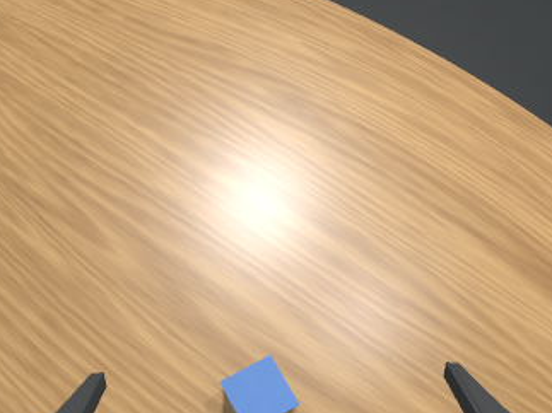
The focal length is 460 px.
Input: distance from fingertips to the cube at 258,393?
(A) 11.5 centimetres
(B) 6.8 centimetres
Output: A
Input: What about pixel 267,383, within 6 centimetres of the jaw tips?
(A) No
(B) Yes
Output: A
